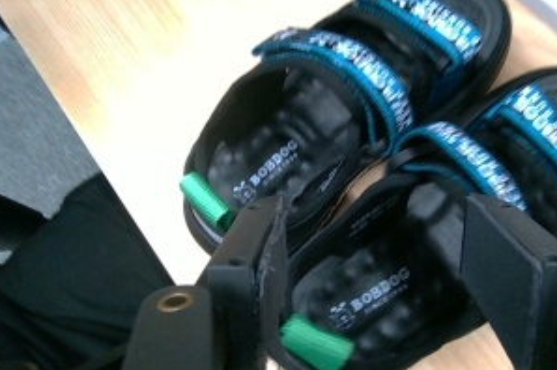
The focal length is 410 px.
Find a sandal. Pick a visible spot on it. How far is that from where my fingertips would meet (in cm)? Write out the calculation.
Where the fingertips would meet: at (373, 227), depth: about 11.2 cm
Sandal: at (352, 79), depth: about 15.1 cm
Ahead = object depth - fingertip depth = 15.1 - 11.2 = 3.9 cm
Right of the fingertips: about -0.5 cm
Down from the fingertips: about -5.2 cm
Straight-line distance = sqrt(ahead^2 + right^2 + down^2) = sqrt(3.9^2 + (-0.5)^2 + (-5.2)^2) = 6.5 cm
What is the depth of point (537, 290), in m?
0.07
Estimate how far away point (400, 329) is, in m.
0.16
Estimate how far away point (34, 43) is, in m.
0.27
